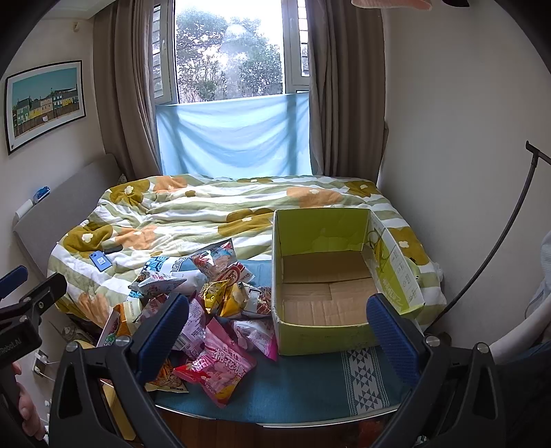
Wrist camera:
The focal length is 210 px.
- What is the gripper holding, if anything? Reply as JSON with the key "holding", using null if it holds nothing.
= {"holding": null}
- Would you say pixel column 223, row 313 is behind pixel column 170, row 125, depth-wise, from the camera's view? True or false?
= False.
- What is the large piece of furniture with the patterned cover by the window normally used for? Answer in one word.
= Sleeping
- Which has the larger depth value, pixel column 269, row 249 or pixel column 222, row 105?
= pixel column 222, row 105
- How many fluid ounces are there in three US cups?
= Three US cups equal 24 US fluid ounces.
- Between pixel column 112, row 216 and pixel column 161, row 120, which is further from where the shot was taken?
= pixel column 161, row 120
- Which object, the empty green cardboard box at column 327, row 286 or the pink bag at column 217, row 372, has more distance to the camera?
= empty green cardboard box
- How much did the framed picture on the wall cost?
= I can't tell the price of the framed picture from a photo.
